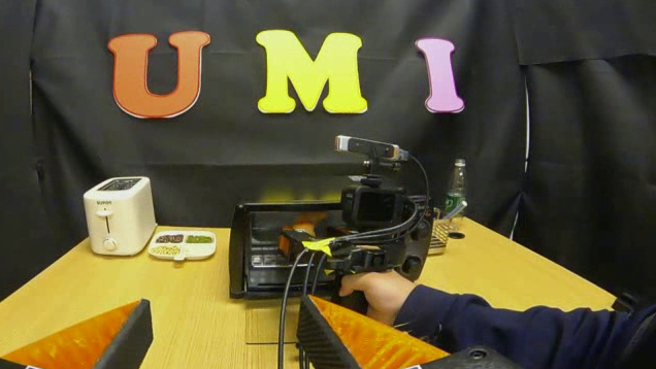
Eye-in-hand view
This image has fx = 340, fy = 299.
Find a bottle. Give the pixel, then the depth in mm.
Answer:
column 455, row 185, 895 millimeters
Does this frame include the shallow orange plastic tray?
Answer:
No.
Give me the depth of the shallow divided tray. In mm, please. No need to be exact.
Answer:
Around 677 millimeters.
